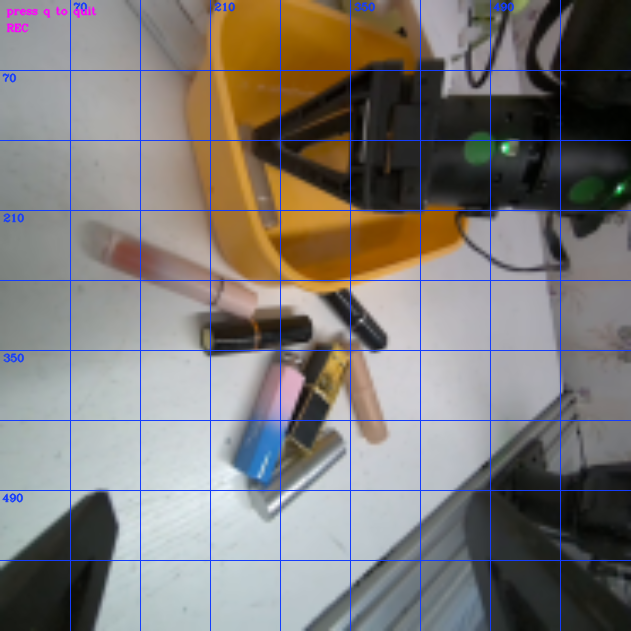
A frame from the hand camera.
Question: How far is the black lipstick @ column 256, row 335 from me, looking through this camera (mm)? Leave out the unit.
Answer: 228

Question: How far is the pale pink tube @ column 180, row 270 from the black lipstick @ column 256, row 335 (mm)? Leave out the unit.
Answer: 60

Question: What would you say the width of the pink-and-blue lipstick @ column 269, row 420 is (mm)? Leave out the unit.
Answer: 25

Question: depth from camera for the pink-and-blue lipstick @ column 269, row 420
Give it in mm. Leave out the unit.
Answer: 228

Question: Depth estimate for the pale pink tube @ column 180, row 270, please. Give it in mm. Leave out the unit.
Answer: 203

